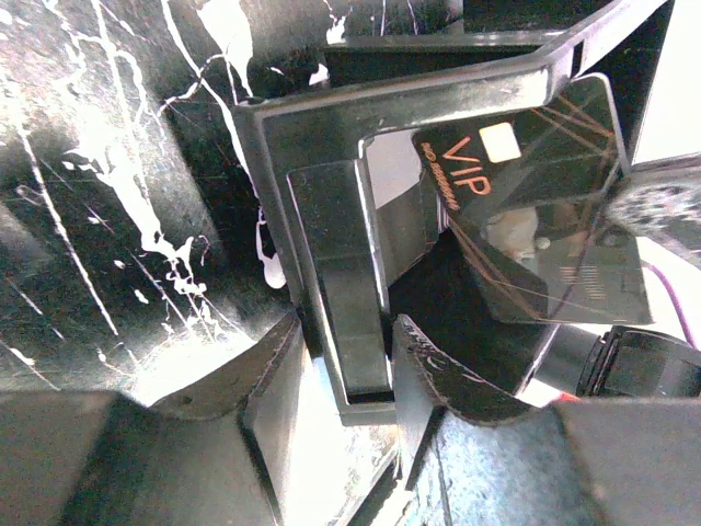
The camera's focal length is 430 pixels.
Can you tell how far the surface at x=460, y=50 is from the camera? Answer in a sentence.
Measured from the camera, the surface at x=460, y=50 is 0.103 m away.

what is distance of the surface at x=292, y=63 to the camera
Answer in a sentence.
Along the camera's viewing axis, the surface at x=292, y=63 is 0.135 m out.

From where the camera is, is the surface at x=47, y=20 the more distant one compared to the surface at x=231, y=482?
Yes

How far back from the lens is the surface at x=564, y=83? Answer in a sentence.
The camera sees the surface at x=564, y=83 at a depth of 0.090 m.

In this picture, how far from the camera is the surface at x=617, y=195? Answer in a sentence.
The depth of the surface at x=617, y=195 is 0.108 m.

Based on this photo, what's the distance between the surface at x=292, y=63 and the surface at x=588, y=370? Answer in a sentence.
The distance from the surface at x=292, y=63 to the surface at x=588, y=370 is 0.354 m.

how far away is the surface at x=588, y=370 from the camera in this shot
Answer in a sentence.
Seen from the camera, the surface at x=588, y=370 lies at a depth of 0.363 m.

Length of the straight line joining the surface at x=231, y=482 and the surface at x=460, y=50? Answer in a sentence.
The distance of the surface at x=231, y=482 from the surface at x=460, y=50 is about 0.104 m.

